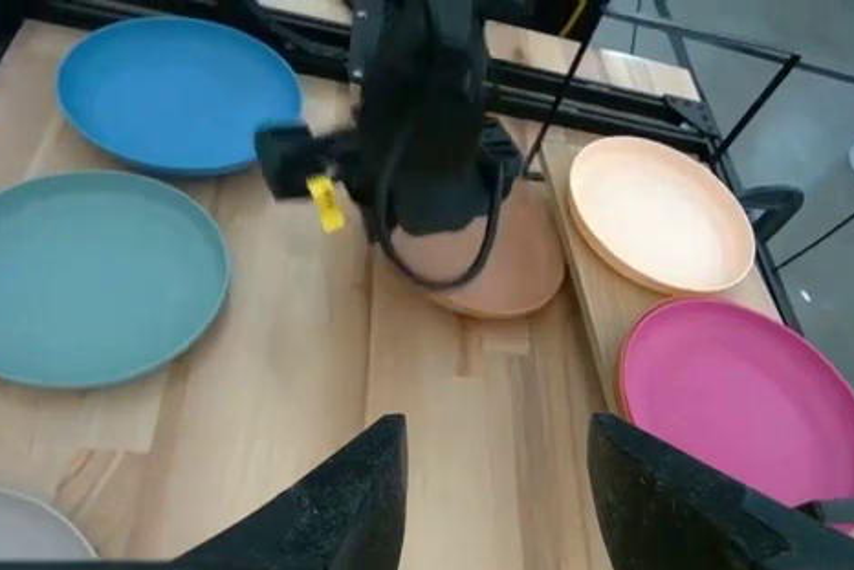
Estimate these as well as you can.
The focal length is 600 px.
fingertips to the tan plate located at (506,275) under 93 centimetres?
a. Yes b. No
a.
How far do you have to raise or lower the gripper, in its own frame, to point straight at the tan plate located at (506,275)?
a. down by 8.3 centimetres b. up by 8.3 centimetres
a.
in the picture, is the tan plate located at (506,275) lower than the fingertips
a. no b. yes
a.
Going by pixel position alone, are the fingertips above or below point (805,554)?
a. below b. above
b.
